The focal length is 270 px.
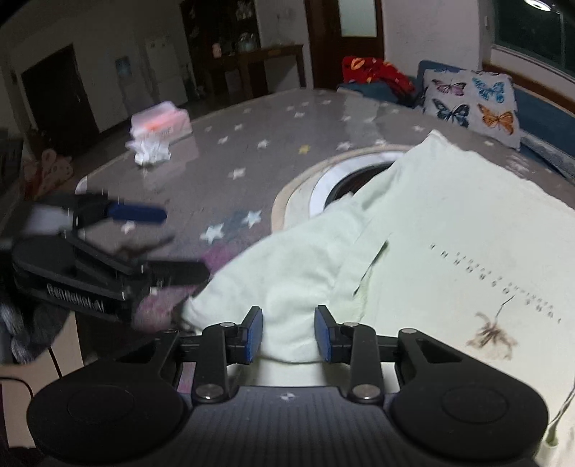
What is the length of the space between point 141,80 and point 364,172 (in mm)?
4913

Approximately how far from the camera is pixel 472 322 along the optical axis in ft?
0.560

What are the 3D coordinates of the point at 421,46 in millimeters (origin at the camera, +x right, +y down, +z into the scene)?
(1004, -1518, 1373)

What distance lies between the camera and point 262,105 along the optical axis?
63.3 cm

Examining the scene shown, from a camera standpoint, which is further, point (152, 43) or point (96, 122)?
point (96, 122)

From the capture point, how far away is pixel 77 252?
0.393 ft

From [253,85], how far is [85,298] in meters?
3.566

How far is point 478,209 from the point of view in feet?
0.874

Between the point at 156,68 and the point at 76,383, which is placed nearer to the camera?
the point at 76,383

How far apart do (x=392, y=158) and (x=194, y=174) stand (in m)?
0.305

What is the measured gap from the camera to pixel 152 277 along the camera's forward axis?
0.476 ft

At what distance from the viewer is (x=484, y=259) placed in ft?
0.701

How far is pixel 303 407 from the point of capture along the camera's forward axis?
0.052 metres

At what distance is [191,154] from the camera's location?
17.52 inches

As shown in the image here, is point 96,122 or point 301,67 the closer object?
point 301,67

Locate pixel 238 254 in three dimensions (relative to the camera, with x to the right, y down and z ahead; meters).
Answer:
(-0.047, 0.005, 0.252)

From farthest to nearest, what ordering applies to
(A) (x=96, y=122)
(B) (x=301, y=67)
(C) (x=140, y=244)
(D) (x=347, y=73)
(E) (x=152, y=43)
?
(A) (x=96, y=122) > (E) (x=152, y=43) > (B) (x=301, y=67) > (D) (x=347, y=73) > (C) (x=140, y=244)

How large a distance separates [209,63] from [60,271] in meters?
3.015

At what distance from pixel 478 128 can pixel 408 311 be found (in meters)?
1.544

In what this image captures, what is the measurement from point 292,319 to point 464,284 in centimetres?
15.6

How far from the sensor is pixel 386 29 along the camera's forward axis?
1.471 metres

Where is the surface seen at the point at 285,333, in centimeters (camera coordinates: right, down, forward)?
(-0.1, 5.7, 17.4)

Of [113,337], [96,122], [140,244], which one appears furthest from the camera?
[96,122]
